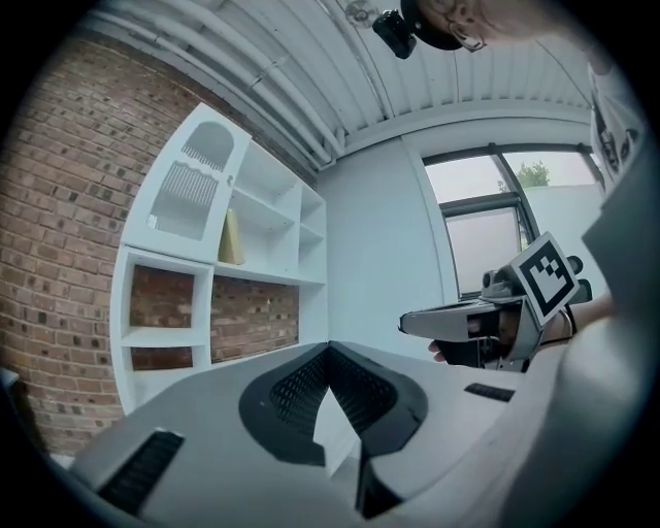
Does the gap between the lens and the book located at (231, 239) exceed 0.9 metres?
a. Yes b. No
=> b.
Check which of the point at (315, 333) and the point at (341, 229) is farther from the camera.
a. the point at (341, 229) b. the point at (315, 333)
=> a.
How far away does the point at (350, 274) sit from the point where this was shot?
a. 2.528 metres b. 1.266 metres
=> b.
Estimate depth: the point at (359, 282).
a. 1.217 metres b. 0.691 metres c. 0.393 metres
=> a.
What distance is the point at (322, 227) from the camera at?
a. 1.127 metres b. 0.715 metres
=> a.
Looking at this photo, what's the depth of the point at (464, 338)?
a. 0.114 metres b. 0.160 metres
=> a.
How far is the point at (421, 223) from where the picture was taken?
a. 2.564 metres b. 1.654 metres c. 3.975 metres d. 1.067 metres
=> d.
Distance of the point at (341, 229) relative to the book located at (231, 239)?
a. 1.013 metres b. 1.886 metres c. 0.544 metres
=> a.
